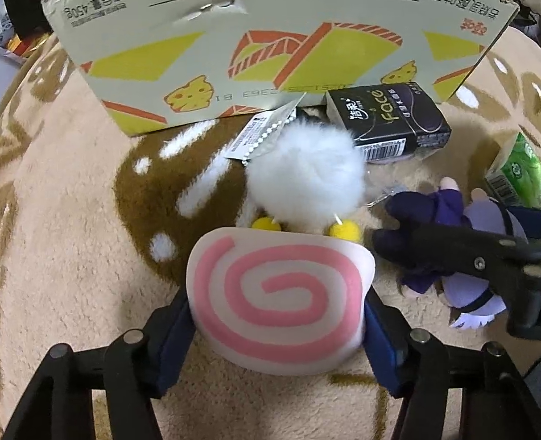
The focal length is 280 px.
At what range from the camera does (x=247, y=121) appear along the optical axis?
163mm

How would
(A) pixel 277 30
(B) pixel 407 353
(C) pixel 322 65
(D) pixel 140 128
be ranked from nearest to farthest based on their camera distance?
1. (B) pixel 407 353
2. (A) pixel 277 30
3. (C) pixel 322 65
4. (D) pixel 140 128

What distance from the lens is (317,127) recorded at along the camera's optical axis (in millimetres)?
120

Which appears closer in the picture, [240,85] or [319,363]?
[319,363]

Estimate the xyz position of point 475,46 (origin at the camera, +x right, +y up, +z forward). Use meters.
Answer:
(0.129, 0.108, 0.110)

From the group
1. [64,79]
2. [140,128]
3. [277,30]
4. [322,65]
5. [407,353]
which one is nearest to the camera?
[407,353]

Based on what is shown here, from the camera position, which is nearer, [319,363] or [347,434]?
[319,363]

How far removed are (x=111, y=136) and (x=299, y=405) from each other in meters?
0.202

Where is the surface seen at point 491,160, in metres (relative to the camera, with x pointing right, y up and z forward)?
(0.178, 0.046, 0.165)

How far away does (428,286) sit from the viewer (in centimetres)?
12.8

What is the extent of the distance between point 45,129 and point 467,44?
0.321 meters

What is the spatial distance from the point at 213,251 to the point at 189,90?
0.286 ft

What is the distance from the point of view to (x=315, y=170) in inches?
4.66

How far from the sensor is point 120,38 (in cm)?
8.4

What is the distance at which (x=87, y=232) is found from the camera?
0.467 ft

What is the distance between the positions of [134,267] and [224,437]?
10.9 centimetres

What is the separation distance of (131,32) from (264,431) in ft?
0.665

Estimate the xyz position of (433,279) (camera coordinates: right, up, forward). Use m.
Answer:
(0.086, -0.032, 0.126)

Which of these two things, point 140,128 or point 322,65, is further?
point 140,128

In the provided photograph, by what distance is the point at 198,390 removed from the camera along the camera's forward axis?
4.83 inches

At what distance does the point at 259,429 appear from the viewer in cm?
11.8

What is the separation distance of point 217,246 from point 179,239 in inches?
2.00

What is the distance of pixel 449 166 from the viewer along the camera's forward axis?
0.530 feet
